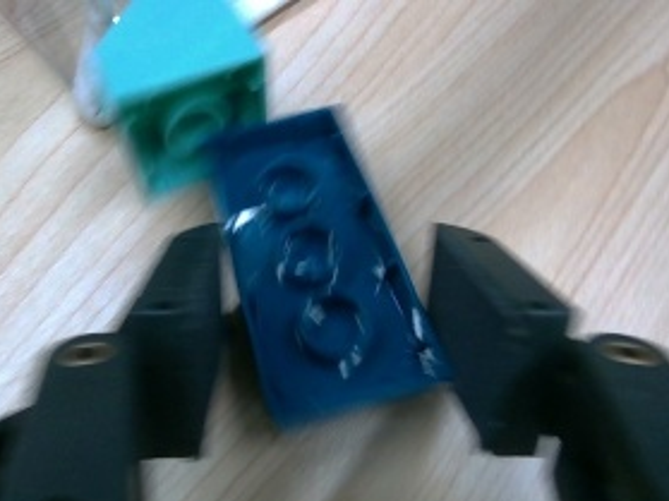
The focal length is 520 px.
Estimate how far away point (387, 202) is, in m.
0.121
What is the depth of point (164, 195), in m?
0.121
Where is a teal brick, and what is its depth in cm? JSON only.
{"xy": [185, 101], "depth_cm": 9.7}
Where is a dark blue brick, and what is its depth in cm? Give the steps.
Position in the image: (327, 298)
Opposite edges: (283, 122), (361, 403)
Apparent size = √((361 - 283)² + (403 - 122)²) = 292 px
Physical size ≈ 5.7 cm
Distance from the camera = focal length × physical size / apparent size = 520 × 5.7 / 292 = 10.2 cm
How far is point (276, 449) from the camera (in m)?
0.098
